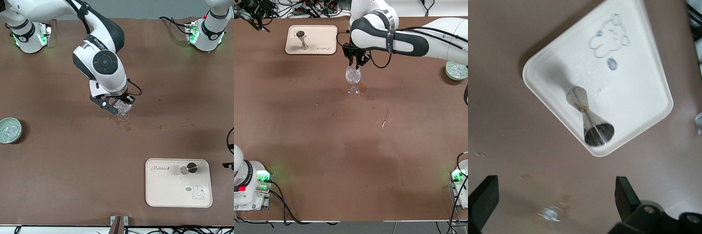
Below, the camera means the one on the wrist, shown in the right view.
For a straight-on approach to the tray seen at 639,64, shift the end effector 144 mm right and 135 mm up.
The forward distance from the fingertips along the gripper's axis to the tray seen at 639,64 is 229 mm.
